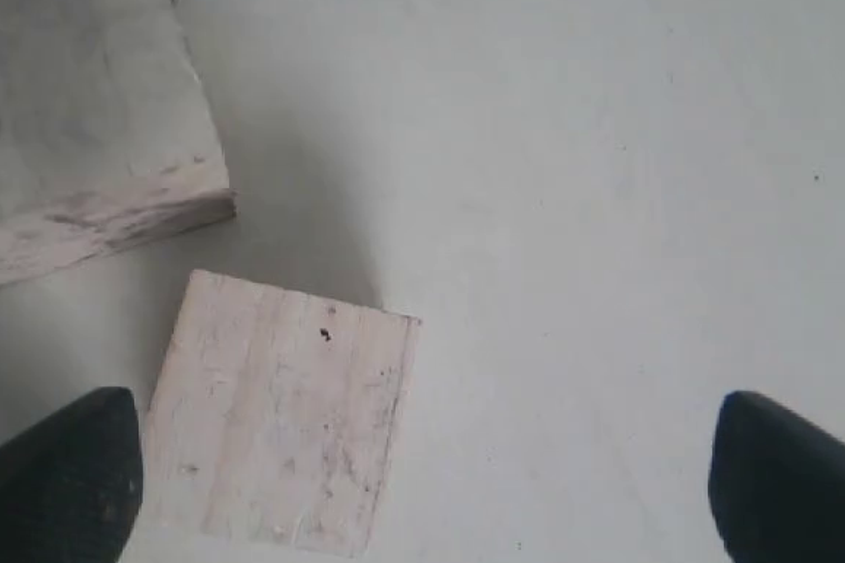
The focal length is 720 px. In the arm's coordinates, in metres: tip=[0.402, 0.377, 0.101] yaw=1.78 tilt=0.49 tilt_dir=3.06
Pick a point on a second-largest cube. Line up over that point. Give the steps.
Second-largest cube: at (282, 429)
Where the gripper would land: (387, 402)
Error right in the image ≈ -0.024 m
Error up in the image ≈ -0.006 m
Image right, in the arm's axes = (cos(yaw), sin(yaw)) = (cos(1.78), sin(1.78)) = (-0.208, 0.978)
Image up, in the arm's axes = (-sin(yaw), cos(yaw)) = (-0.978, -0.208)
Move = error right * image right + error up * image up = -0.024 * (-0.208, 0.978) + (-0.006) * (-0.978, -0.208) = (0.011, -0.022) m
Target = tip + move = (0.402, 0.377) + (0.011, -0.022) = (0.413, 0.355) m
Length of the move = sqrt(0.011^2 + (-0.022)^2) = 0.025 m
Lined up already (within 0.02 m)? 0.025 >= 0.02, so no
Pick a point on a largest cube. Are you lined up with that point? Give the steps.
Largest cube: at (70, 95)
Where the gripper would land: (387, 402)
Error right in the image ≈ -0.072 m
Error up in the image ≈ 0.067 m
Image right, in the arm's axes = (cos(yaw), sin(yaw)) = (cos(1.78), sin(1.78)) = (-0.208, 0.978)
Image up, in the arm's axes = (-sin(yaw), cos(yaw)) = (-0.978, -0.208)
Move = error right * image right + error up * image up = -0.072 * (-0.208, 0.978) + 0.067 * (-0.978, -0.208) = (-0.051, -0.084) m
Target = tip + move = (0.402, 0.377) + (-0.051, -0.084) = (0.351, 0.293) m
Length of the move = sqrt((-0.051)^2 + (-0.084)^2) = 0.098 m
Lined up (within 0.02 m)? 0.098 >= 0.02, so no
